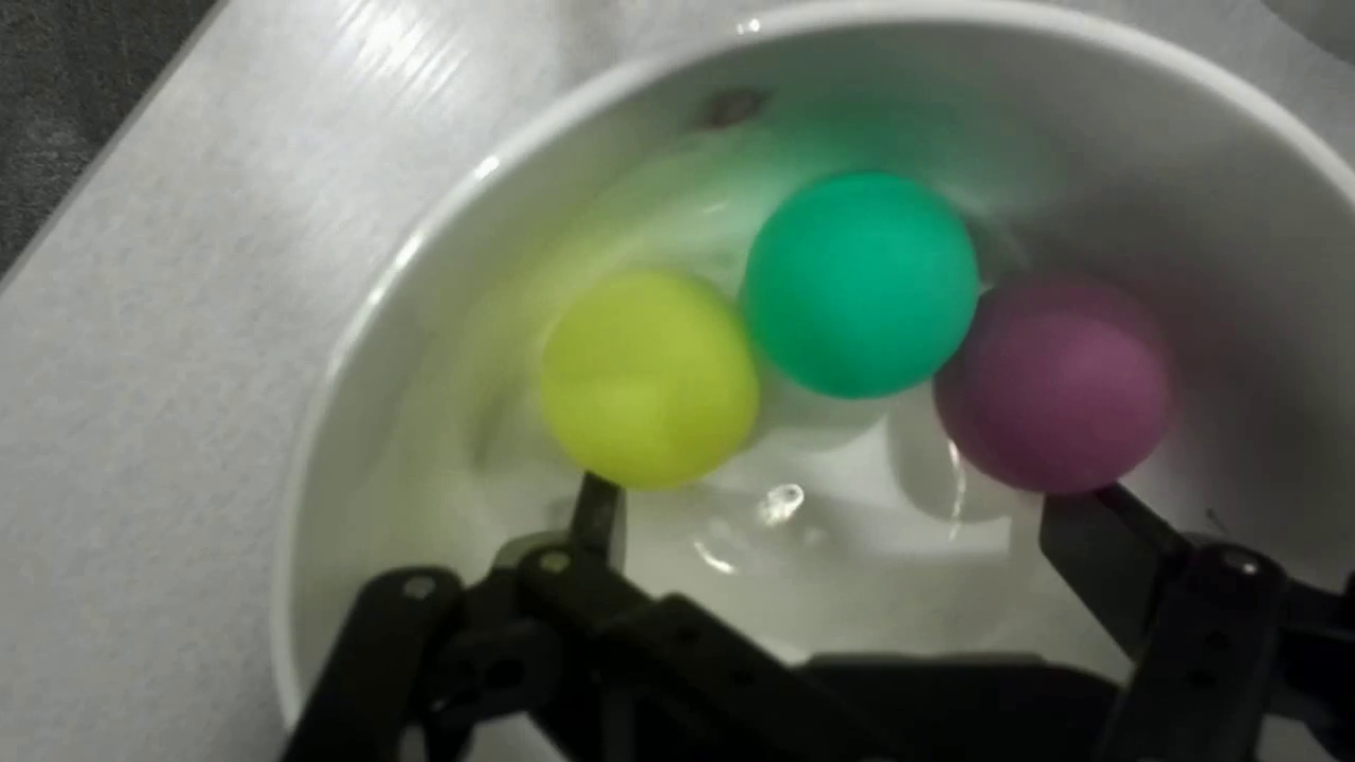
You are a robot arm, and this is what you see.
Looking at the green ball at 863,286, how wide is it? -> That'd be about 40 mm.
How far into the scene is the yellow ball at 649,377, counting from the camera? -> 137 mm from the camera.
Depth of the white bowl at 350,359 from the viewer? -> 106 mm.
